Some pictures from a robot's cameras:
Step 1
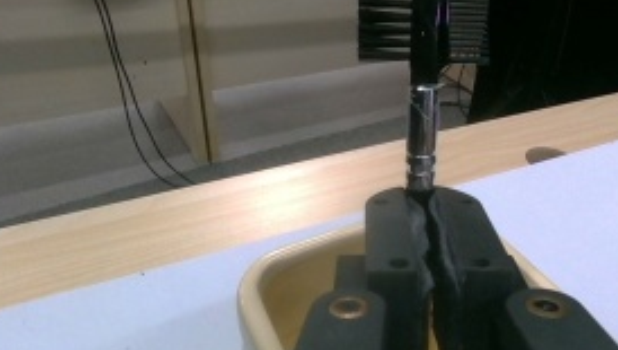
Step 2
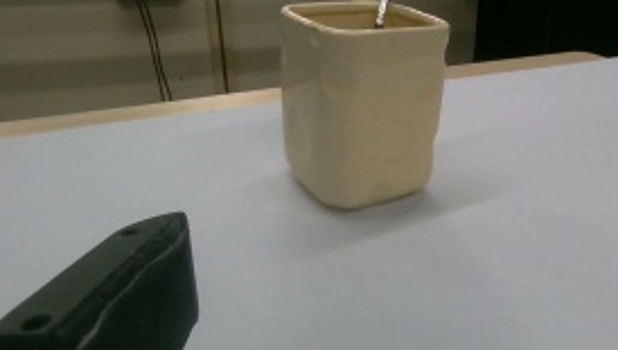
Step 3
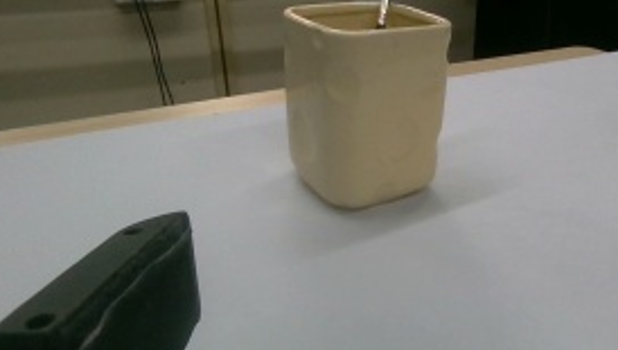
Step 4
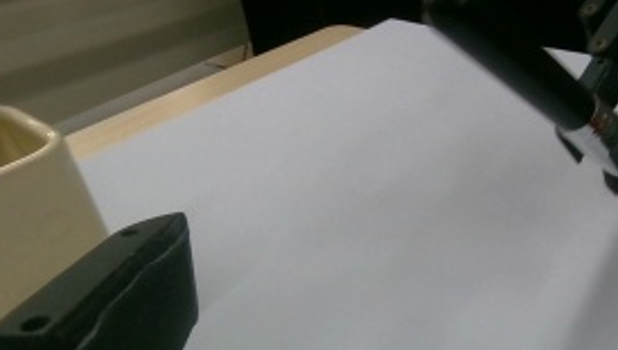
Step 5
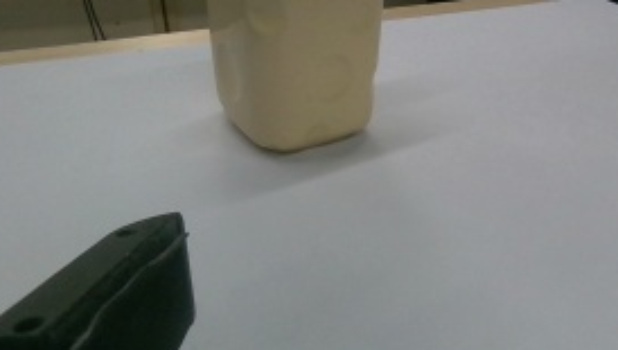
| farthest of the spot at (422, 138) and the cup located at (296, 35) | the spot at (422, 138) |
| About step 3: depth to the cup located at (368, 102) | 0.26m |
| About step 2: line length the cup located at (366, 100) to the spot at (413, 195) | 0.09m |
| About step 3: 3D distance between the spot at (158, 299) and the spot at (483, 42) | 1.55m |
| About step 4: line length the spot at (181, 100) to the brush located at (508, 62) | 0.47m |
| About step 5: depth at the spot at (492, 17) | 0.55m |
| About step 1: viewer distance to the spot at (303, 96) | 1.66m |
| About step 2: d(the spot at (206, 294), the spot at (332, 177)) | 0.10m |
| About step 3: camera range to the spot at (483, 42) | 1.46m |
